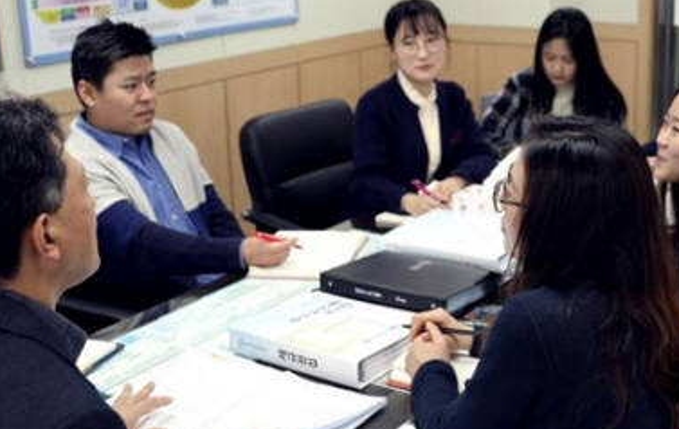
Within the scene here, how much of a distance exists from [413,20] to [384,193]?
0.57m

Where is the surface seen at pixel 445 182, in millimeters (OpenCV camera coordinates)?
(307, -90, 3094)

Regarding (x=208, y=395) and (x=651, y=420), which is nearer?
(x=651, y=420)

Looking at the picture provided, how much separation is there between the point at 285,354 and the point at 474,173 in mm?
1625

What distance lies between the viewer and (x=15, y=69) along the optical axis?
12.4 feet

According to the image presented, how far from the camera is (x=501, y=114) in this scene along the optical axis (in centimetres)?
396

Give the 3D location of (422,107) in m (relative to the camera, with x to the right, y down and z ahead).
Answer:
(0.26, -0.34, 3.40)

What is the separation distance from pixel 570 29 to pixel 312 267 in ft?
5.63

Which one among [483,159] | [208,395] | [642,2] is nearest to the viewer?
[208,395]

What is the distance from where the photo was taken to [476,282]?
6.94 ft

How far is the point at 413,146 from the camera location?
11.0 ft

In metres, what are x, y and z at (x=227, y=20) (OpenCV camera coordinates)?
(-0.48, -0.84, 4.65)

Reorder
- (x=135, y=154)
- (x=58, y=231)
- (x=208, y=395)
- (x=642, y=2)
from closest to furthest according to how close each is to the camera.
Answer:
(x=58, y=231)
(x=208, y=395)
(x=135, y=154)
(x=642, y=2)

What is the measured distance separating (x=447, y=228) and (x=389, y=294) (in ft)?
1.60

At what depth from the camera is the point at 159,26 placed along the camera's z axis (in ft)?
14.2

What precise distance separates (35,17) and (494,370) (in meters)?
2.86

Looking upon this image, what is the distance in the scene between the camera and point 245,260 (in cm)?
241

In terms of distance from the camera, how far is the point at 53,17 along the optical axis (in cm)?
389

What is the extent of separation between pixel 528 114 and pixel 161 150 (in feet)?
5.04

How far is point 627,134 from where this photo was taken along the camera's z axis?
153 centimetres

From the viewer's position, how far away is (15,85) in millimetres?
3781

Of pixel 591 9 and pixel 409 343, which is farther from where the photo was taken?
pixel 591 9

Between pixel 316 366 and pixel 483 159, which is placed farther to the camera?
pixel 483 159
